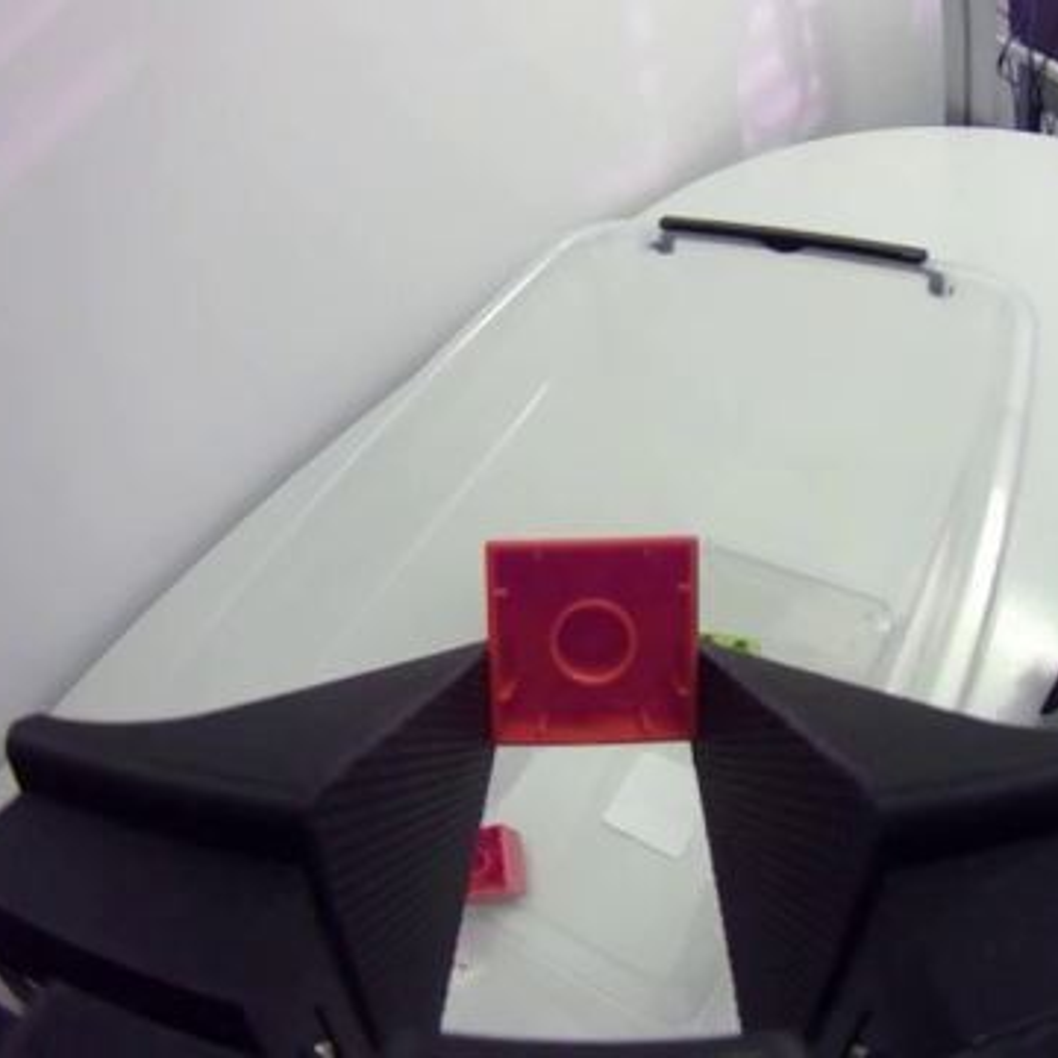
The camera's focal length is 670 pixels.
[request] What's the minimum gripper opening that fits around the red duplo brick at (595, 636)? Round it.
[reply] 3 centimeters.
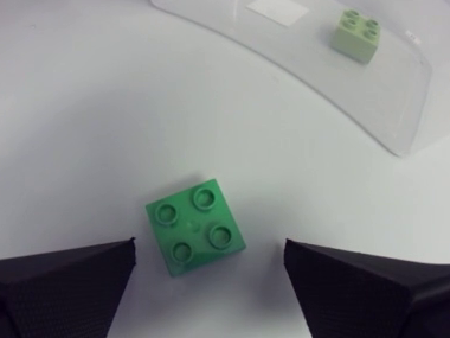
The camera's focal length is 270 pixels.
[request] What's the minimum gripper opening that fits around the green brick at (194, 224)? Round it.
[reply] 3 centimeters.
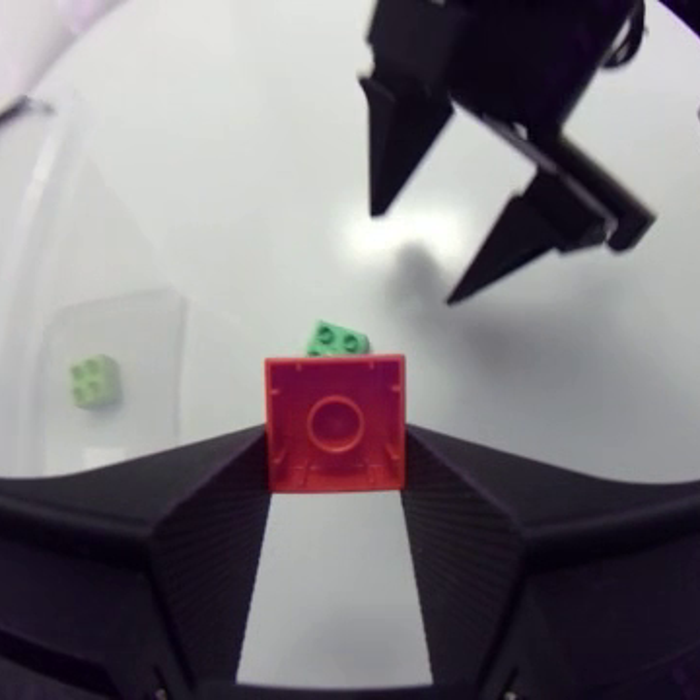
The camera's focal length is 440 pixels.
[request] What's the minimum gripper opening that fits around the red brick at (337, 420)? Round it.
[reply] 3 centimeters.
